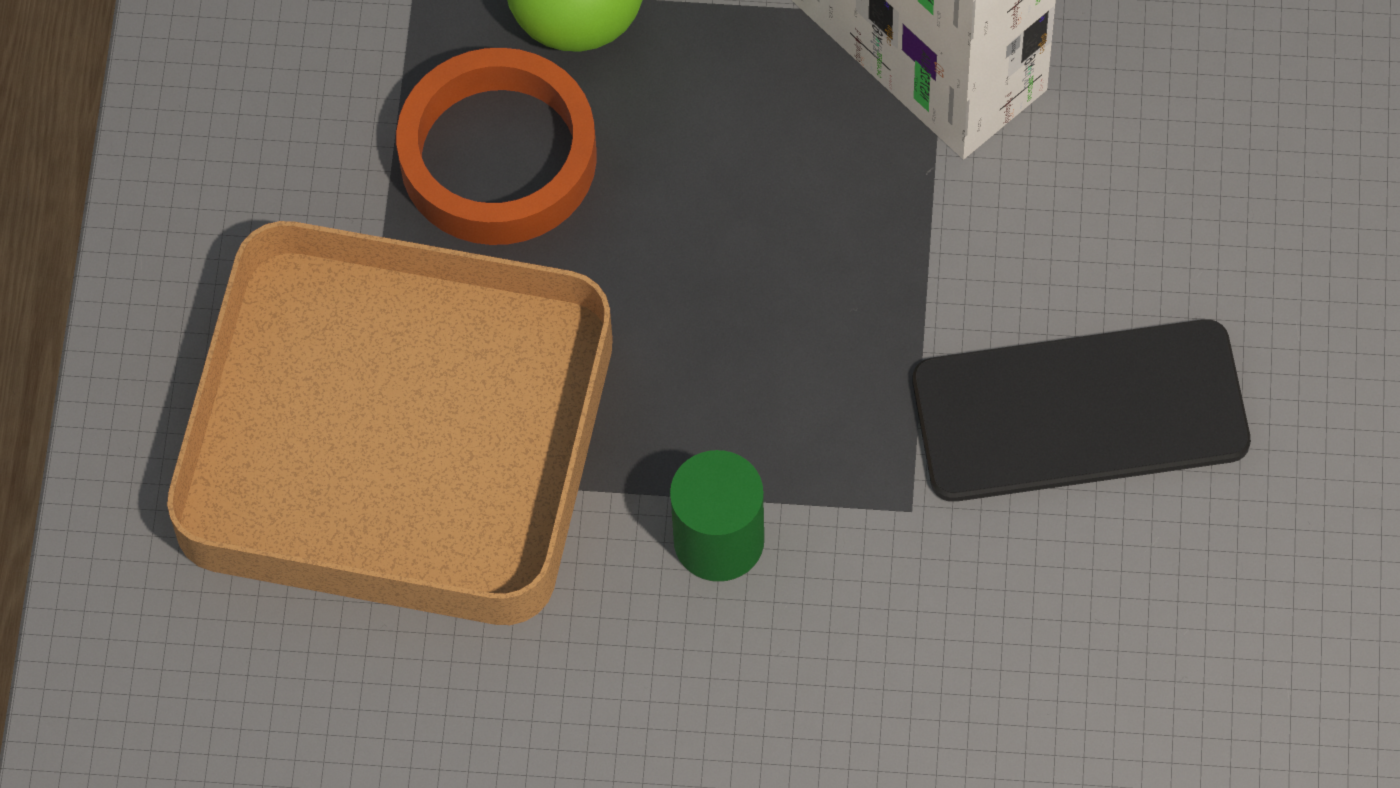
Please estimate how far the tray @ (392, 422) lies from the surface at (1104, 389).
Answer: The distance is about 1.1 feet.
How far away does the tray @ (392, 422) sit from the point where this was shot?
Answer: The camera is 7.2 feet from the tray @ (392, 422).
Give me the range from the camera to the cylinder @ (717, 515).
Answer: Roughly 6.9 feet.
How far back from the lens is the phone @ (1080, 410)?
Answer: Roughly 7.1 feet.
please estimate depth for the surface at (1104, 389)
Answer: Depth: 7.1 feet.
